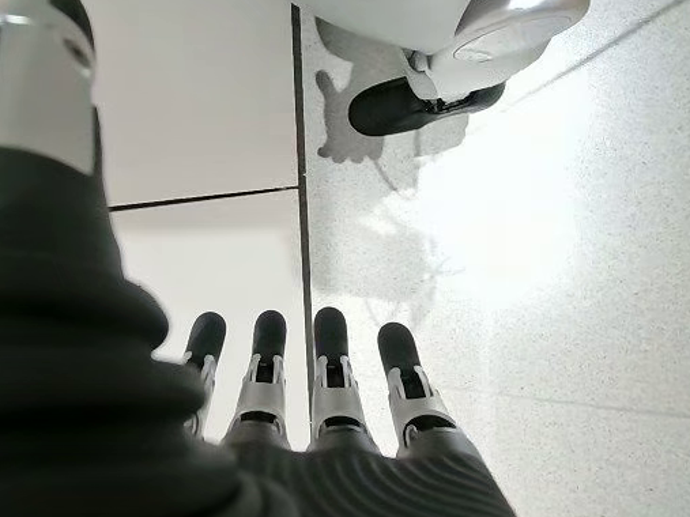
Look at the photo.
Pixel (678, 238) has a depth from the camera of 23 in.
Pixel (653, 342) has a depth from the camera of 24 in.
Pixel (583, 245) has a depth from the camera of 24 in.
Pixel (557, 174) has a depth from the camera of 23 in.
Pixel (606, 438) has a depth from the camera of 26 in.
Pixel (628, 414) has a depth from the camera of 25 in.
